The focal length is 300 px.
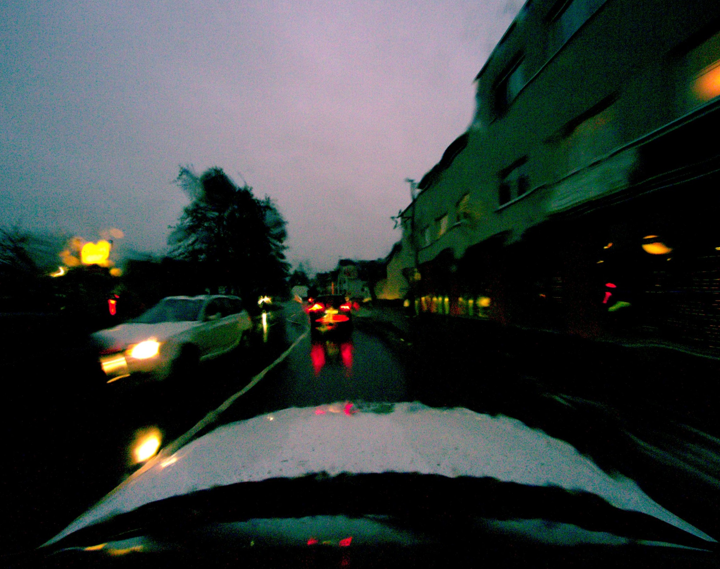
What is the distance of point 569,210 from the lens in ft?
26.1

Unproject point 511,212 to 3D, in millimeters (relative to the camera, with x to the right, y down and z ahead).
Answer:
(5402, -2529, 10540)

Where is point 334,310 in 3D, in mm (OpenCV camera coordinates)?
(-1046, 1106, 12748)

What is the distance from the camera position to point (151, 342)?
4.87 meters

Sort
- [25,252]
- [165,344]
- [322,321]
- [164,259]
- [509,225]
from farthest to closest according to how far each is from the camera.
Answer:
[164,259] → [25,252] → [322,321] → [509,225] → [165,344]

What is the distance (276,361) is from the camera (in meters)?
7.07

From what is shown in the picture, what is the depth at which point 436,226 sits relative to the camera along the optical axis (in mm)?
18018

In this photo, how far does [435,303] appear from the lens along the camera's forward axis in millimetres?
19323

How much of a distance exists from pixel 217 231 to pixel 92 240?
13.9 metres

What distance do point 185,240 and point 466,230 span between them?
31383mm

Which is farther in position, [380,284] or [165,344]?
[380,284]

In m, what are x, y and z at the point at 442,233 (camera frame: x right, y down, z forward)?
(4.95, -2.99, 17.68)

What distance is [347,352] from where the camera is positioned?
41.5ft

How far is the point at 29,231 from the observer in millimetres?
16961

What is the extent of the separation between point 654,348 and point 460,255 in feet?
29.7

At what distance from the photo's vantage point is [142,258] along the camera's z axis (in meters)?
34.0

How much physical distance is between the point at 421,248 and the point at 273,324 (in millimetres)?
11085

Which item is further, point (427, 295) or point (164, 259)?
point (164, 259)

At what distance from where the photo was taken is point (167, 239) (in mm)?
33698

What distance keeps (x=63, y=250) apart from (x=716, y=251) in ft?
91.2

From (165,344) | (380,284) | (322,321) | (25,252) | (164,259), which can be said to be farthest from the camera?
(380,284)

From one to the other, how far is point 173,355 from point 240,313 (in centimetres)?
315
